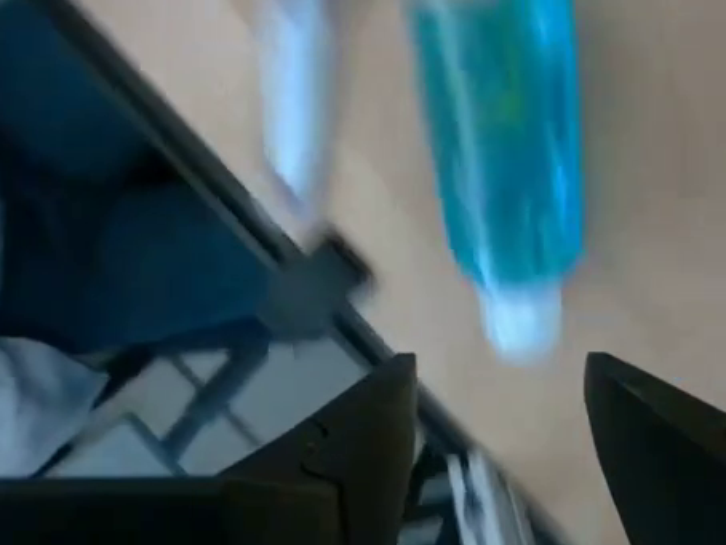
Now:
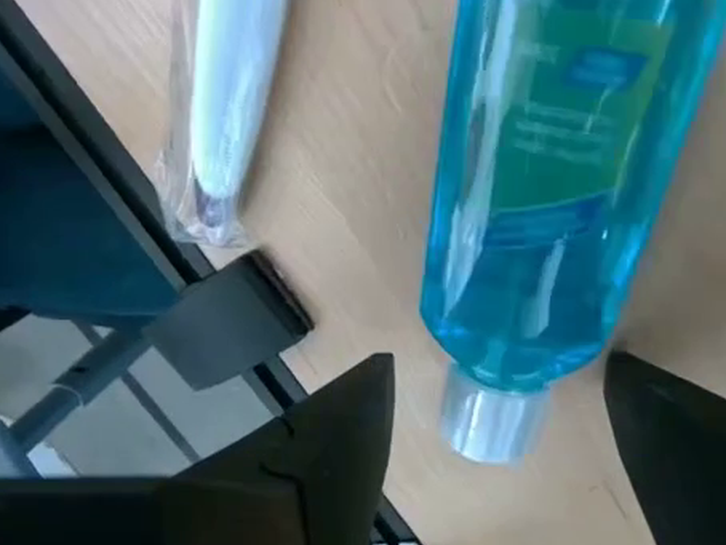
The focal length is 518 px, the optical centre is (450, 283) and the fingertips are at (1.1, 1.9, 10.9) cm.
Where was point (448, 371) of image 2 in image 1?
[477, 288]
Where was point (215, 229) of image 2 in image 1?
[303, 222]
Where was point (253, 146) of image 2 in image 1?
[324, 155]
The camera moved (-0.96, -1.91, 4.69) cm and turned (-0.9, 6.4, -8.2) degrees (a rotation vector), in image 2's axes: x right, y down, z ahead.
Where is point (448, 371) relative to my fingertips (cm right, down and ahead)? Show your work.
In image 1: (477, 288)
Lens distortion: small
With the camera's turn undone = (477, 288) rotated by (0.9, -6.4, 8.2) degrees = (419, 280)
Parallax in y = 280 - 371 = -91 px
Pixels from centre = 280 - 283 = -3 px
Depth = (focal length · move down - pixels from centre · move ahead) / parallax = (518 · (-1.91) - (-3) · 4.69) / (-91) = (-989.38 - (-14.07)) / (-91) = -975.31 / (-91) = 10.7 cm
Right of the camera = (x - centre x) · depth / focal length = (448 - 450) · 10.7 / 518 = 0.0 cm
Down from the camera = (y - centre y) · depth / focal length = (371 - 283) · 10.7 / 518 = 1.8 cm
From the fingertips = (right, down, depth) - fingertips = (0.0, 1.8, 10.7) - (1.1, 1.9, 10.9) = (-1.1, -0.1, -0.2) cm
Between the fingers? yes
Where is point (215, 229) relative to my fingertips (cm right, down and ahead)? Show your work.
In image 1: (303, 222)
Lens distortion: small
With the camera's turn undone = (303, 222) rotated by (0.9, -6.4, 8.2) degrees = (249, 186)
Parallax in y = 186 - 229 = -43 px
Pixels from centre = 186 - 283 = -97 px
Depth = (focal length · move down - pixels from centre · move ahead) / parallax = (518 · (-1.91) - (-97) · 4.69) / (-43) = (-989.38 - (-454.93)) / (-43) = -534.45 / (-43) = 12.4 cm
Right of the camera = (x - centre x) · depth / focal length = (215 - 450) · 12.4 / 518 = -5.6 cm
Down from the camera = (y - centre y) · depth / focal length = (229 - 283) · 12.4 / 518 = -1.3 cm
From the fingertips = (right, down, depth) - fingertips = (-5.6, -1.3, 12.4) - (1.1, 1.9, 10.9) = (-6.7, -3.2, 1.5) cm
Between the fingers? no
